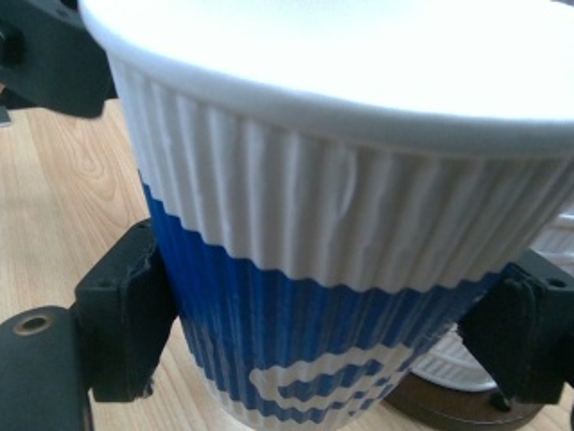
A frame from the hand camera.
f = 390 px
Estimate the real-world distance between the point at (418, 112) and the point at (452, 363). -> 16.2 cm
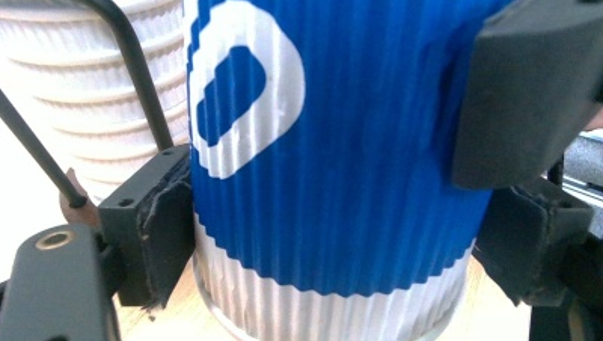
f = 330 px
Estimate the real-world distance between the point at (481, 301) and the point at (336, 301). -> 13.9 cm
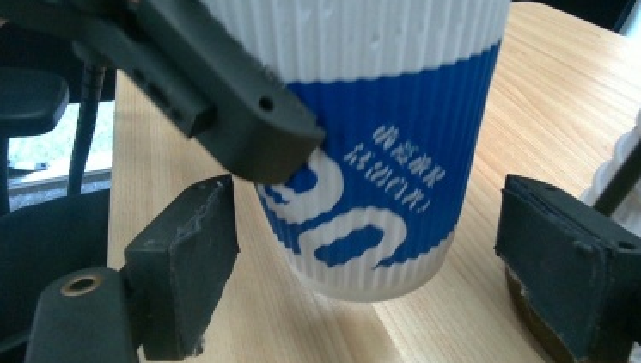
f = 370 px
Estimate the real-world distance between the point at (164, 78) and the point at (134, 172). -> 18.1 cm
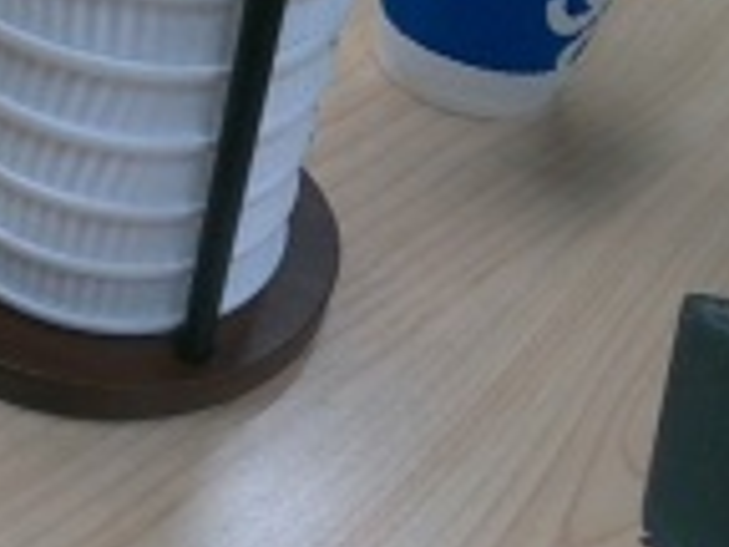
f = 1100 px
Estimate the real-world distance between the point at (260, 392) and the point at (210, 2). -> 9.0 cm
